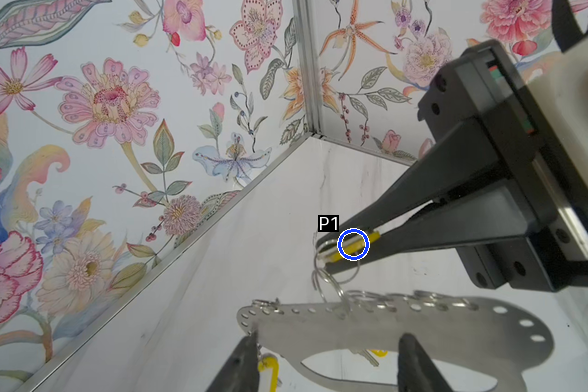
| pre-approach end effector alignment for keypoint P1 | Right: 1.1 cm, then up: 1.1 cm |
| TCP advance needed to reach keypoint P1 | 3.5 cm |
